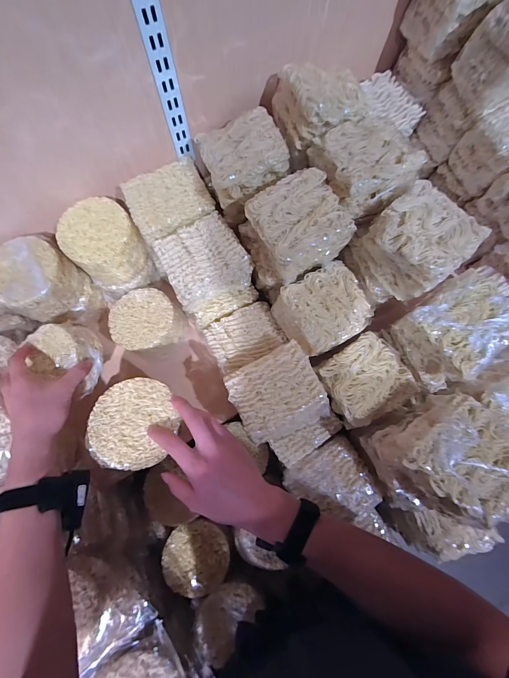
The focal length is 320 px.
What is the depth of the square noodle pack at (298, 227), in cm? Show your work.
Edge pixels: (255, 272), (352, 218)
Physical size ~ 15.8 cm
Size in the image = sqrt((352 - 255)**2 + (272 - 218)**2) = 111 px
Distance = focal length * physical size / size in the image = 320 * 15.8 / 111 = 45.5 cm
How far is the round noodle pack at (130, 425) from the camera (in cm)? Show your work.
Edge pixels: (87, 424), (180, 424)
Physical size ~ 12.3 cm
Size in the image = 180 - 87 = 93 px
Distance = focal length * physical size / size in the image = 320 * 12.3 / 93 = 42.3 cm
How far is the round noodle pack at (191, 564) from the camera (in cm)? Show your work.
Edge pixels: (197, 518), (196, 599)
Physical size ~ 14.0 cm
Size in the image = sqrt((197 - 196)**2 + (599 - 518)**2) = 81 px
Distance = focal length * physical size / size in the image = 320 * 14.0 / 81 = 55.3 cm
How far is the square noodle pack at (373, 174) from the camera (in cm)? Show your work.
Edge pixels: (332, 189), (402, 132)
Physical size ~ 12.6 cm
Size in the image = sqrt((402 - 332)**2 + (189 - 132)**2) = 90 px
Distance = focal length * physical size / size in the image = 320 * 12.6 / 90 = 44.8 cm
